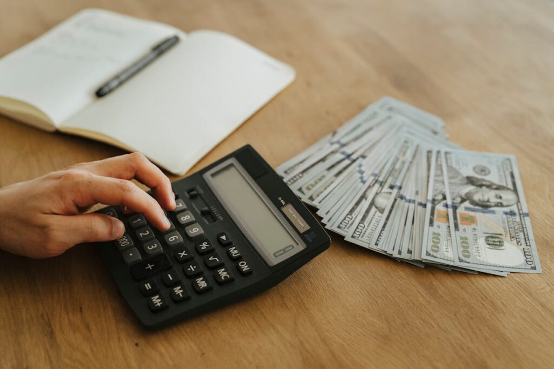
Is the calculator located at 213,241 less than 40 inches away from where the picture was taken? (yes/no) Yes
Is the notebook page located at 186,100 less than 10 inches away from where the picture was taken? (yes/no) No
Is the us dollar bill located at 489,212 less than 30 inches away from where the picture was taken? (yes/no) Yes
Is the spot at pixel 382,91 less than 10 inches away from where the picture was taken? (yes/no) No
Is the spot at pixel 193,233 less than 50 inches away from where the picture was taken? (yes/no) Yes
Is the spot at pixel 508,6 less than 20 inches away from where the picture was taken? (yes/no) No
